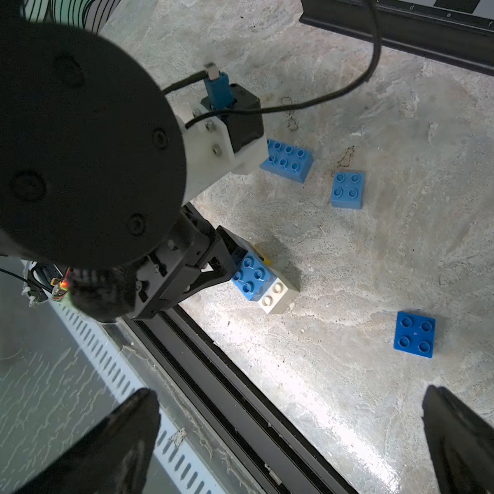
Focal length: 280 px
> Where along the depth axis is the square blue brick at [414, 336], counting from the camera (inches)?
9.8 in
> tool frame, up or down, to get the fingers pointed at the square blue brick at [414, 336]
Down
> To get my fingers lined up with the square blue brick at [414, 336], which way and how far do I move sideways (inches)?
Right by 4.5 in
